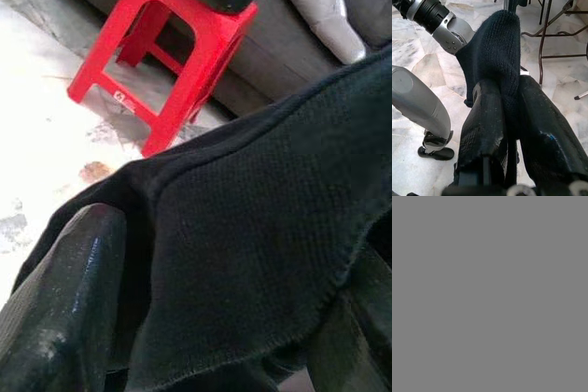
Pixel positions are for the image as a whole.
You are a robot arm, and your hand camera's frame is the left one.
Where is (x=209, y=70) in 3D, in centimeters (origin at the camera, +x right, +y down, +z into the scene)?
(3.0, -29.5, 88.6)

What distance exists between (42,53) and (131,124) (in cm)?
31.0

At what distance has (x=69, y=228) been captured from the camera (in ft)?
0.261

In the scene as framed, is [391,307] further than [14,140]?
No

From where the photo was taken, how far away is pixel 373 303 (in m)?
0.063

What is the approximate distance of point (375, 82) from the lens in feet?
0.226

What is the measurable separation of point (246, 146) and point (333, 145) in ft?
0.060

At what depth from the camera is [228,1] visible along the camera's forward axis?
810 mm

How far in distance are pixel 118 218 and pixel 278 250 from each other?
0.117 ft

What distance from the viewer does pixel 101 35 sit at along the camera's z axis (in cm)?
88.0

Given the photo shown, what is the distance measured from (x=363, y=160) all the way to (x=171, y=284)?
46 millimetres

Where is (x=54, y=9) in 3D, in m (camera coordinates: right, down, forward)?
(-0.436, -0.573, 1.127)

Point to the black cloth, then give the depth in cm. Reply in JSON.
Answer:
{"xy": [264, 235], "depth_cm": 7.3}

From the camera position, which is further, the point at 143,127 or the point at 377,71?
the point at 143,127

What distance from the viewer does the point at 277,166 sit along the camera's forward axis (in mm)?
73

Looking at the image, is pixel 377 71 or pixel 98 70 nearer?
pixel 377 71

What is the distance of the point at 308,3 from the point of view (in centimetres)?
107.7

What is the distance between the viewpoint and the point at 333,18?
1.075m
